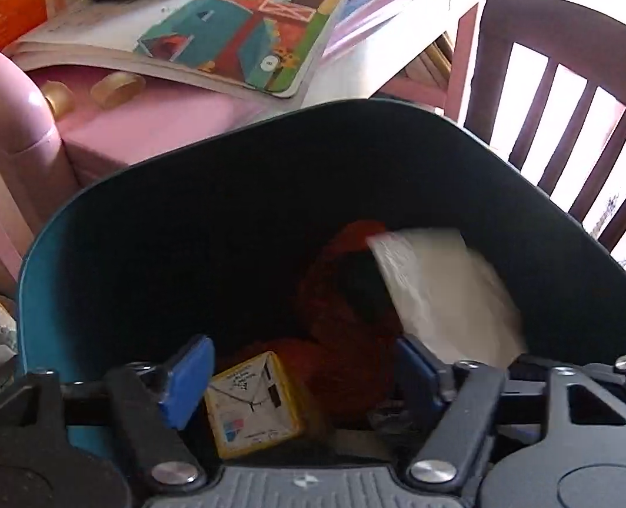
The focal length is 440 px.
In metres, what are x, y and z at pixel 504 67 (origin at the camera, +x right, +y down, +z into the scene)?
(0.231, -0.221, 0.461)

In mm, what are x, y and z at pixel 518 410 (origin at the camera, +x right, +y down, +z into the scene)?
(43, 33, 81)

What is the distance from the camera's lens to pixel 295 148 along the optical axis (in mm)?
228

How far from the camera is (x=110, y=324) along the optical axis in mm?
210

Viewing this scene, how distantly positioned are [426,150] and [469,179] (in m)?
0.03

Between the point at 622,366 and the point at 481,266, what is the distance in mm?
119

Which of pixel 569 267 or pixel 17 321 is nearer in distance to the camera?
pixel 17 321

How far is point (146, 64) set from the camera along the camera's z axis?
0.803 feet

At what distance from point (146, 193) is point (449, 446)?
17.4cm

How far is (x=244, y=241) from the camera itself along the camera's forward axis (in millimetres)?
254

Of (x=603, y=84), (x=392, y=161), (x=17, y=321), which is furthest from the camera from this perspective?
(x=603, y=84)

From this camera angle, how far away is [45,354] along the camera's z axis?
14.8 cm

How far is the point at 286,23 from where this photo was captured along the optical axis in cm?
26.6

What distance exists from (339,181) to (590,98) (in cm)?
32.9

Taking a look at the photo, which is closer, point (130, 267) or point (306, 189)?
point (130, 267)

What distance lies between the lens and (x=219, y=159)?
0.21 metres

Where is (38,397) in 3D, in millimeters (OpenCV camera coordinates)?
(-56, 30, 75)

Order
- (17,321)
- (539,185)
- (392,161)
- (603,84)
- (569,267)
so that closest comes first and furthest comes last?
(17,321) < (569,267) < (392,161) < (603,84) < (539,185)

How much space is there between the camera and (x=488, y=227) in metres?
0.22

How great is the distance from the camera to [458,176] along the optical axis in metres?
0.23

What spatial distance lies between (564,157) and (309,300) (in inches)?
13.87

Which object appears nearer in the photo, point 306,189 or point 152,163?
point 152,163

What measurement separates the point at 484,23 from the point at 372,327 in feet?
1.24
